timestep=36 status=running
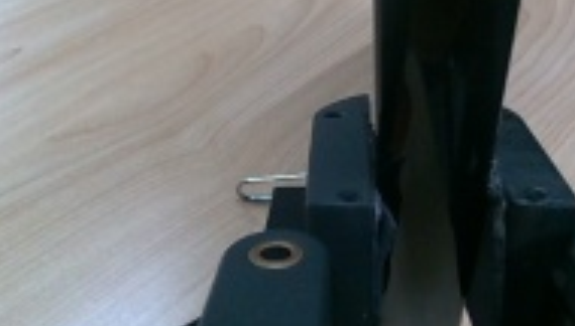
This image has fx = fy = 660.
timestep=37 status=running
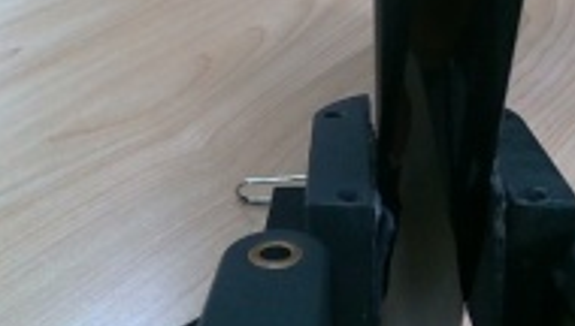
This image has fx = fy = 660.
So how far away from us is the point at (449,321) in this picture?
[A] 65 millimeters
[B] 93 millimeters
B
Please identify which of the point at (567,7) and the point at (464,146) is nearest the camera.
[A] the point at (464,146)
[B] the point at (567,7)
A
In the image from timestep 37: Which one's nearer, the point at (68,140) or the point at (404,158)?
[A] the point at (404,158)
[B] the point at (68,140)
A
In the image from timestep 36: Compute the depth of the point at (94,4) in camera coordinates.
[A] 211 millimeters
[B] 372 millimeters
B
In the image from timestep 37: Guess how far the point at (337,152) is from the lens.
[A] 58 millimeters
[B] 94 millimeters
B
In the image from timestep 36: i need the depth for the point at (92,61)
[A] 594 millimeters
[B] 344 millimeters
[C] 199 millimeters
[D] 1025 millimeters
B
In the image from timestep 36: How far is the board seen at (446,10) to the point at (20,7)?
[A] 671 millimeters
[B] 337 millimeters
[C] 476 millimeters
B
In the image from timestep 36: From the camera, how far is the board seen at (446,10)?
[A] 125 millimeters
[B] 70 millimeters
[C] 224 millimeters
B
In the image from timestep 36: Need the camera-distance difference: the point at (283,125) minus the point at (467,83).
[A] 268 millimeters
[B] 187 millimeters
A
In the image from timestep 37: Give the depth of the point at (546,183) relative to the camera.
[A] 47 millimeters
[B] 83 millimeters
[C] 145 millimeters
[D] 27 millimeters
B
